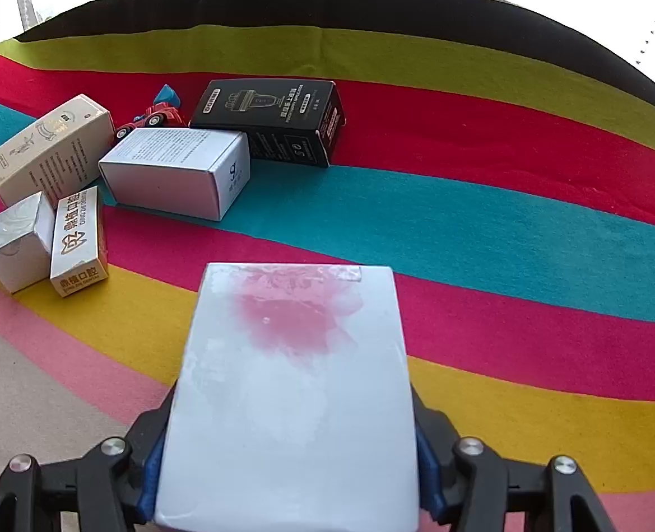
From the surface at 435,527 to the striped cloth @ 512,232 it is 14.0 centimeters.
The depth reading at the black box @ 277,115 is 17.4 centimeters.
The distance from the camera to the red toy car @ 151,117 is 19.1 centimeters.
